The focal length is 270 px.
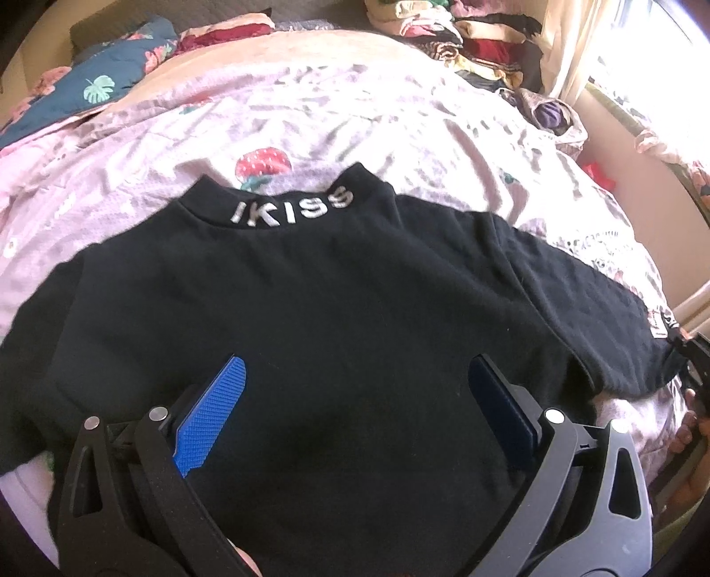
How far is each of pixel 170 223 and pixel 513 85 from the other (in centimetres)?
180.4

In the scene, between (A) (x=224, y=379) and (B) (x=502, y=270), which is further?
(B) (x=502, y=270)

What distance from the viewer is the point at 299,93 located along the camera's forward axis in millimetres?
349

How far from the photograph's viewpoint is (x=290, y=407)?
0.126 m

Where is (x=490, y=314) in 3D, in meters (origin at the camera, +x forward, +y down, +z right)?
(0.164, 0.021, 0.090)

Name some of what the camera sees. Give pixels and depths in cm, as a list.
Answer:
- small black sweater (310, 310): 15.5 cm
- pink bedsheet (355, 116): 31.4 cm

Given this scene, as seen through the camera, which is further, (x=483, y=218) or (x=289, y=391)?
(x=483, y=218)

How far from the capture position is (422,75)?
1.391ft

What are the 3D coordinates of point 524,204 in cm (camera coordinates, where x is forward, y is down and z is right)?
(24.4, -8.4, 18.3)

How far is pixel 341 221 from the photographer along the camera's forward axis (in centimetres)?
19.1

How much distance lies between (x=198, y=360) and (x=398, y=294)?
125mm

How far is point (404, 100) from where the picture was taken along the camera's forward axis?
367mm

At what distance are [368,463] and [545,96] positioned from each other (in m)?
1.774

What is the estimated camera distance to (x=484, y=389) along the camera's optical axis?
0.091 meters

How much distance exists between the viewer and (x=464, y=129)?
32.9 centimetres

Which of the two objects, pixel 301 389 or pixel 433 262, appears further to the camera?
pixel 433 262

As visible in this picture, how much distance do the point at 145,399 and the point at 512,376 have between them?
0.223 metres

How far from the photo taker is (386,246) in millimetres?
183
